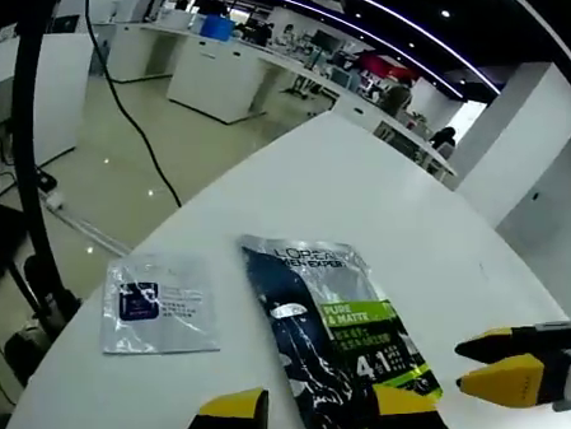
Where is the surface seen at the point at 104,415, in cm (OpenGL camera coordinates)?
(-8.2, -7.8, -7.1)

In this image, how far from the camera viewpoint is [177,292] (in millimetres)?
139

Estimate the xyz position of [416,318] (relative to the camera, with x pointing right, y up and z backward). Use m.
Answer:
(0.118, -0.091, -0.208)

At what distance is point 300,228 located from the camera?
0.241m

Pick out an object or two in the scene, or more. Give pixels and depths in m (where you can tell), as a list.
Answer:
- white table [429, 225]: 0.422 m
- smaller clear packet [159, 306]

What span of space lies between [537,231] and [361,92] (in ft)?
11.547

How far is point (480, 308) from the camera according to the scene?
284mm

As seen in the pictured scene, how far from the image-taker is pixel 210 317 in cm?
13.6

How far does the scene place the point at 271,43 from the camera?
15.477 ft

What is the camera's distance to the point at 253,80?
2.275 metres

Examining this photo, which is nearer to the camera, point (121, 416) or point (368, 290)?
point (121, 416)

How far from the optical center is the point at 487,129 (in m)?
2.157

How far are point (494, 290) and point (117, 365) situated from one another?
0.533 m

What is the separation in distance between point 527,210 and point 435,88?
3987 millimetres

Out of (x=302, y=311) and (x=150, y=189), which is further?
(x=150, y=189)

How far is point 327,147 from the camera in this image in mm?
492

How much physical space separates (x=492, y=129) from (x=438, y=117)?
3944mm

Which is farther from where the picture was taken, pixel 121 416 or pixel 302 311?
pixel 302 311
